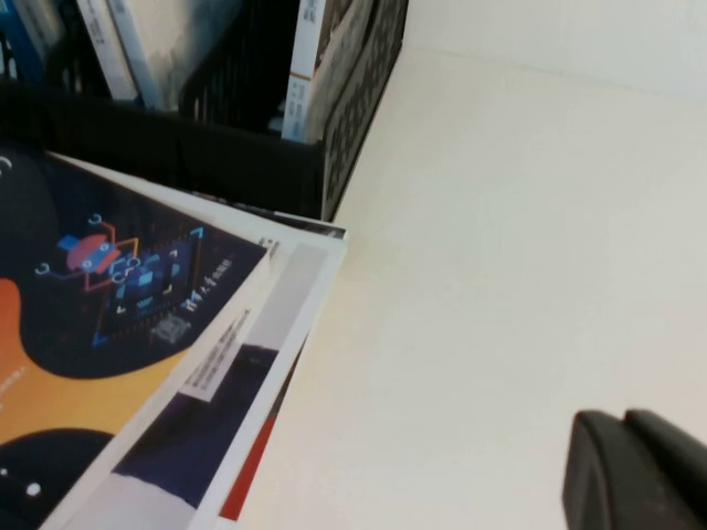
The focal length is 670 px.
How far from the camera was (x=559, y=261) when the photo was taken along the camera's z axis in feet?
1.51

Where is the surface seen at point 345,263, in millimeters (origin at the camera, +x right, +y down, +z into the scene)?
(-4, -11, 443)

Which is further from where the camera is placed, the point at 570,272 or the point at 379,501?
the point at 570,272

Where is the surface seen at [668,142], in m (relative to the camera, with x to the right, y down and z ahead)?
(0.259, -0.112, 0.552)

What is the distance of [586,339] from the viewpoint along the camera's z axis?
41.9 cm

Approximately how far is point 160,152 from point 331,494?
21.7 centimetres

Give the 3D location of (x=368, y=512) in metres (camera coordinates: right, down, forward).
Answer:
(0.009, 0.118, 0.340)

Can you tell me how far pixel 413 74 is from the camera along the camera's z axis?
0.59 meters

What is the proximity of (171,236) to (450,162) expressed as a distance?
0.24 meters

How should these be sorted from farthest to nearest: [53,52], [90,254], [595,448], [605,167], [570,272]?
[605,167] → [570,272] → [53,52] → [90,254] → [595,448]

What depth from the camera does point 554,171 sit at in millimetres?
519

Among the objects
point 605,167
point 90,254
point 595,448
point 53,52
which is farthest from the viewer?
point 605,167

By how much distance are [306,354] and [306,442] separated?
5.5 cm

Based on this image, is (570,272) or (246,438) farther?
(570,272)

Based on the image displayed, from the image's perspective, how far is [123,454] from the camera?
0.952ft

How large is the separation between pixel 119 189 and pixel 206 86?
0.08m

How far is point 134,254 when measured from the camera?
0.35 m

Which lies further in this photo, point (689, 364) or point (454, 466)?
point (689, 364)

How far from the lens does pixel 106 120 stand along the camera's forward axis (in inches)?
15.23

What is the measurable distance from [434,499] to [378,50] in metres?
0.31

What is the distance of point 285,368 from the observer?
1.087 ft

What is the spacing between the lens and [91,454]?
0.28 metres

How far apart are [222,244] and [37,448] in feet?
0.43
